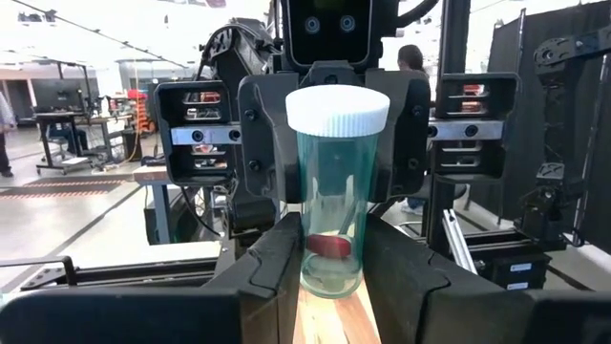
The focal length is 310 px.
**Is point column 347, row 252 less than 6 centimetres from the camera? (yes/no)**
No

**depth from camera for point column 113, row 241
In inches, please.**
~99.6 inches

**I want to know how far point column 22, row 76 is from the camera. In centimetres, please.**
~434.3 centimetres

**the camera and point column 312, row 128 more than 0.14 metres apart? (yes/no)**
No

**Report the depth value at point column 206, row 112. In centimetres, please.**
~16.0 centimetres

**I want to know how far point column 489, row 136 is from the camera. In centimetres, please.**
~14.7 centimetres

